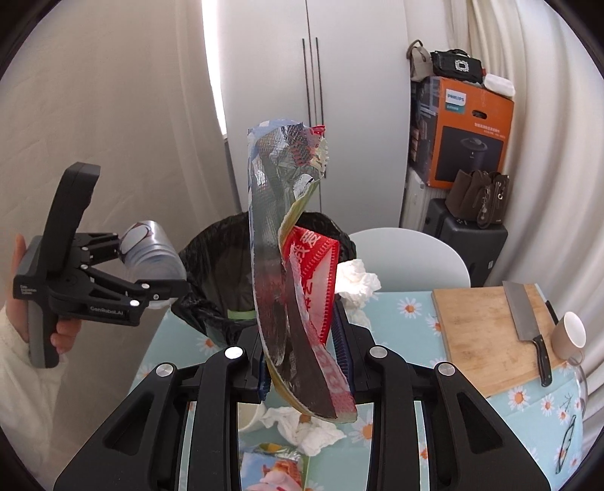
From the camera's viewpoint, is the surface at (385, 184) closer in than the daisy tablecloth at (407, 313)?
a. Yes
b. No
b.
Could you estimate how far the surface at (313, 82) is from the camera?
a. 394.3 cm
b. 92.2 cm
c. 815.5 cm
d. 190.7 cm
b.
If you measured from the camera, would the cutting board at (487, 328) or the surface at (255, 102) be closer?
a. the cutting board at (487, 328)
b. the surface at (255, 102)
a.
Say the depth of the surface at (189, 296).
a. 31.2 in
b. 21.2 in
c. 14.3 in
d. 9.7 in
d.
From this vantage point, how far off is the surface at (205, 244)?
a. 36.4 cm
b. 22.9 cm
a.
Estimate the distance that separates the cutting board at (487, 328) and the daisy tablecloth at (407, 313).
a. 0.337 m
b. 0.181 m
b.
